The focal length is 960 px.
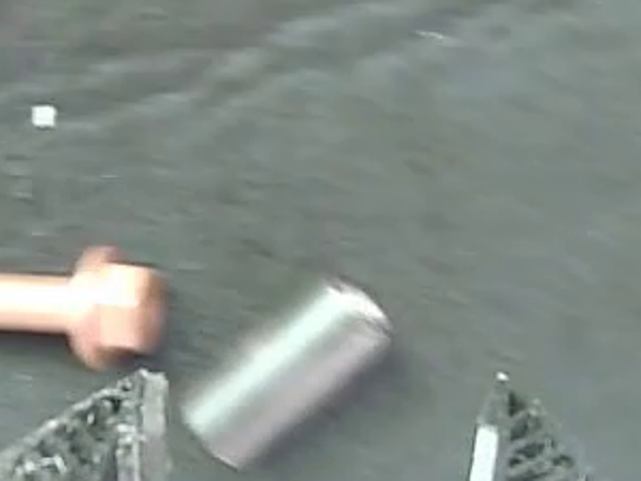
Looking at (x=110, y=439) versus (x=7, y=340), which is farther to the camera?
(x=7, y=340)

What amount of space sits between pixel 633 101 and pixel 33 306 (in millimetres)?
107

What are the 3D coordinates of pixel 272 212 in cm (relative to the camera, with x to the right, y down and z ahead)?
(-0.8, -0.5, 17.0)

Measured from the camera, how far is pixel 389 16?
0.165 m

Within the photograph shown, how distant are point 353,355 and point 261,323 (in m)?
0.019

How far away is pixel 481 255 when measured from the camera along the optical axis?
0.168 metres

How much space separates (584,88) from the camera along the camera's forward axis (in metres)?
0.164

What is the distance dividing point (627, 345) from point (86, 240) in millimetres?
96

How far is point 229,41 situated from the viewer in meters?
0.167

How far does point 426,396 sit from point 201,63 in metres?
0.071

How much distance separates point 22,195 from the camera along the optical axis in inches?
6.80

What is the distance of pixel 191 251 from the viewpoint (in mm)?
172

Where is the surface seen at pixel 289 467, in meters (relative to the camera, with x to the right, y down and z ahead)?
(-0.006, 0.041, 0.174)

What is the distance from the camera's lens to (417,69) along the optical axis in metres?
0.166

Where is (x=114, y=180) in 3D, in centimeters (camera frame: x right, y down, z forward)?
(-3.7, -1.1, 17.1)

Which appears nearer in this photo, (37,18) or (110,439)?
(110,439)

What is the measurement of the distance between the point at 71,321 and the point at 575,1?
0.326ft

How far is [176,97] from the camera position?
169 mm

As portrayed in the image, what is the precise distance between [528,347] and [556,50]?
0.050 m

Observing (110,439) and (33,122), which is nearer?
(110,439)

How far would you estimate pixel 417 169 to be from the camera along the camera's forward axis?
168 millimetres
